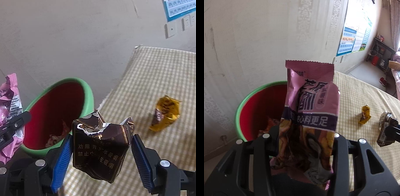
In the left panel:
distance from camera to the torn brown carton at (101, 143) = 10 cm
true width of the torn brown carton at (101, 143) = 5 cm
